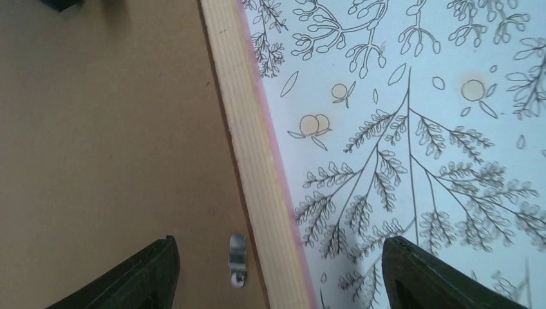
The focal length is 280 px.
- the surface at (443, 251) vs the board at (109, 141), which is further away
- The board at (109, 141)
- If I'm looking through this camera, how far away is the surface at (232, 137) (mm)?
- Approx. 115 millimetres
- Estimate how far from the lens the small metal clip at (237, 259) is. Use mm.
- Approx. 123 millimetres
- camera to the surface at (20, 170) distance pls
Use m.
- Approx. 0.151 metres
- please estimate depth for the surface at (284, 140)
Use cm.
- Approx. 13.0 centimetres
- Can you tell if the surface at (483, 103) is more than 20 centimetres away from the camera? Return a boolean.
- False
